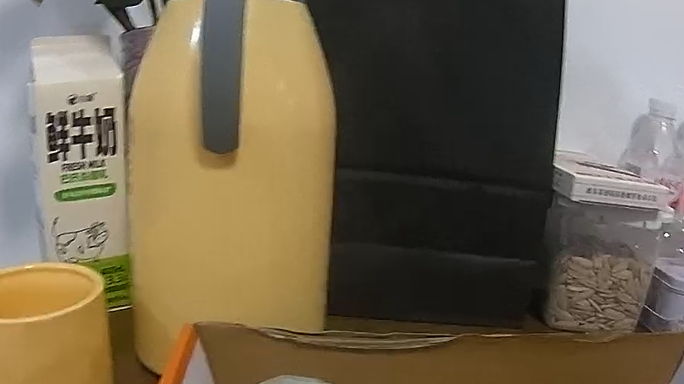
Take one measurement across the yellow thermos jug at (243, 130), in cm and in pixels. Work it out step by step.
Actual size ≈ 12.8 cm
Edge pixels: (129, 130), (334, 130)
Apparent size = 334 - 129 = 205 px
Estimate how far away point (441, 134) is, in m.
0.439
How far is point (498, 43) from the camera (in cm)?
40.5
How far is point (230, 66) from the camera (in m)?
0.266
